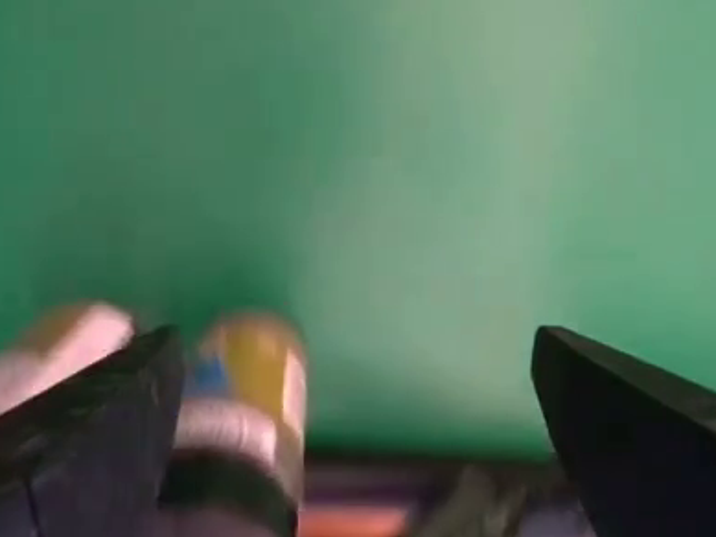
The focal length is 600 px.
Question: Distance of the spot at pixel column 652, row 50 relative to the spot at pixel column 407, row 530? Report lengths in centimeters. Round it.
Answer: ~17 centimeters

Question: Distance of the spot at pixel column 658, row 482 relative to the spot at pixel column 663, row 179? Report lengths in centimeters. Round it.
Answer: ~15 centimeters

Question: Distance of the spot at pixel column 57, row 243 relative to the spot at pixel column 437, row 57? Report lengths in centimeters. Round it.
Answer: ~14 centimeters

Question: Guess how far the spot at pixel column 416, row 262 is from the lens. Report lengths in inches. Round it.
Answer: It's 8 inches away.

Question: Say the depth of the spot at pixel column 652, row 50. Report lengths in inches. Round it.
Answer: It's 8 inches away.

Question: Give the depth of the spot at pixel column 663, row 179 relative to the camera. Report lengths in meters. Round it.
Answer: Around 0.20 meters.

